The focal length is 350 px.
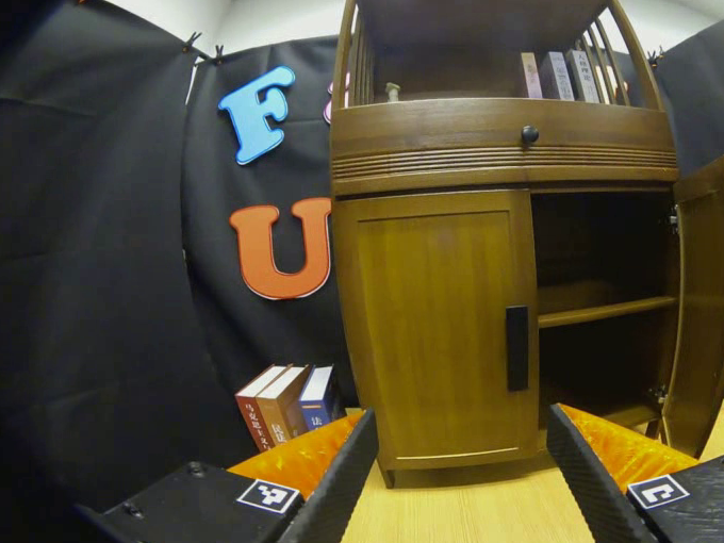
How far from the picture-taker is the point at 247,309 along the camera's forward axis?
3.147 feet

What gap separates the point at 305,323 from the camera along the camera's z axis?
947mm

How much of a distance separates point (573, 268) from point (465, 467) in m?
0.57

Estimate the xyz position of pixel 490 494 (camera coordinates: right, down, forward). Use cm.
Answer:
(18.0, 44.0, 43.7)

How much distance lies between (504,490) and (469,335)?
0.34 metres

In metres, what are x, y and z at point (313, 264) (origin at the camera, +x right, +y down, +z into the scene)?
(-0.134, -0.020, 0.926)

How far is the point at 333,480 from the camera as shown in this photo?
9.4 cm

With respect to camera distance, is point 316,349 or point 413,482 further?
point 316,349

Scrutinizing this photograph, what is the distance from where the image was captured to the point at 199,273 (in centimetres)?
96.1

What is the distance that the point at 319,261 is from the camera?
3.031 ft

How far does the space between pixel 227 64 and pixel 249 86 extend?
0.18 m

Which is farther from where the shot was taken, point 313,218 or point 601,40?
point 313,218

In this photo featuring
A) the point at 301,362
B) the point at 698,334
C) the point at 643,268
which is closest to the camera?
the point at 698,334

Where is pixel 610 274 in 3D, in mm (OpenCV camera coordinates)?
(533, 9, 595)

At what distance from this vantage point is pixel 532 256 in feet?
1.32

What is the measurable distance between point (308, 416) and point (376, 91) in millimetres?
797

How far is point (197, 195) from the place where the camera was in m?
0.93

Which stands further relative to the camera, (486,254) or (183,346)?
(183,346)

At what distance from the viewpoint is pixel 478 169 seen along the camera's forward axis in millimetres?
402

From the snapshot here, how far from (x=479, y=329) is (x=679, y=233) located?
0.36m

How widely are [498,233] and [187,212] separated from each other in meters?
0.90

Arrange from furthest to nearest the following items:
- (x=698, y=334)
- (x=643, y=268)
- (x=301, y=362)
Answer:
(x=301, y=362)
(x=643, y=268)
(x=698, y=334)

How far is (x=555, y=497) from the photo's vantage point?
0.37 metres
